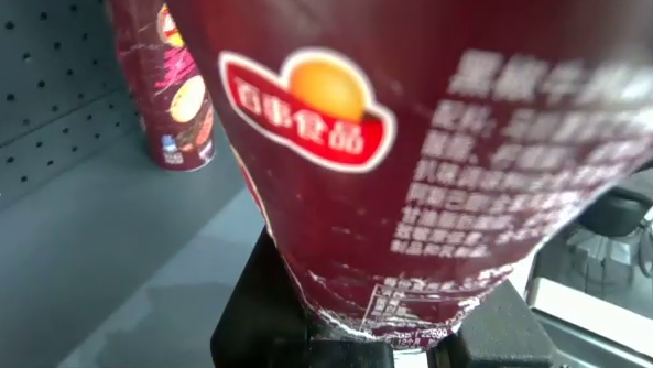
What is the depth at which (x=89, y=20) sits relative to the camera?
29.9 centimetres

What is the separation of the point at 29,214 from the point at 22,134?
2.60 inches

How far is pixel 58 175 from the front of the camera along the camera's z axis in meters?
0.335

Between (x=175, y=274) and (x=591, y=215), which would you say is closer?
(x=175, y=274)

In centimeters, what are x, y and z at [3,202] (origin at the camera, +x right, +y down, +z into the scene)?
(-26.8, 1.5, 29.9)

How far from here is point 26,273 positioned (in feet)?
0.884

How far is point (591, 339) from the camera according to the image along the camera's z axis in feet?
1.223

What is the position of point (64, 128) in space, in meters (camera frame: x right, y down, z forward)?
(-0.234, -0.050, 0.321)

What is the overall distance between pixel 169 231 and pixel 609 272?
50.3 centimetres

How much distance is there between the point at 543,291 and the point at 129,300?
42.9 centimetres

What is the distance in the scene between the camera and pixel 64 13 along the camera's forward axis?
0.279 metres

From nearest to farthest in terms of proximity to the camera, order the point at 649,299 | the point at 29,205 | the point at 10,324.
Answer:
1. the point at 10,324
2. the point at 29,205
3. the point at 649,299

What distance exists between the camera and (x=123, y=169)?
35.7 centimetres

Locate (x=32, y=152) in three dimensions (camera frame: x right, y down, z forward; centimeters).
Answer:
(-24.9, -2.7, 30.5)

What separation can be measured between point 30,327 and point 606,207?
58.8 cm

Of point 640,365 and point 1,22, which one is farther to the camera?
point 640,365

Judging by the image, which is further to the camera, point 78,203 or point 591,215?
point 591,215

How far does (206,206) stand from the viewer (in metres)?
0.351

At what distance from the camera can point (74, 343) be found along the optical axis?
244 mm

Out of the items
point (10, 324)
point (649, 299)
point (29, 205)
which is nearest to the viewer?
point (10, 324)

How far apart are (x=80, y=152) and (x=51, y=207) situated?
62mm

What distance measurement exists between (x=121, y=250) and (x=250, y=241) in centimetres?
10.6

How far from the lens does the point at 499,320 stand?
71 mm
